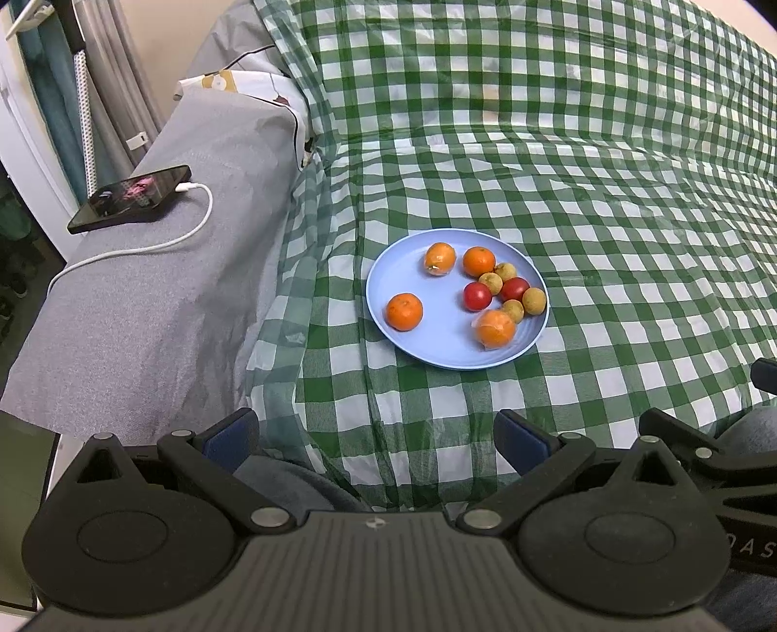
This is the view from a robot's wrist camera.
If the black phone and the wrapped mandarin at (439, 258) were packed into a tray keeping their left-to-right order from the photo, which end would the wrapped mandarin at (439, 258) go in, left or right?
right
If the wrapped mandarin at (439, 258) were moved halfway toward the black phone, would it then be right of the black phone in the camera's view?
yes
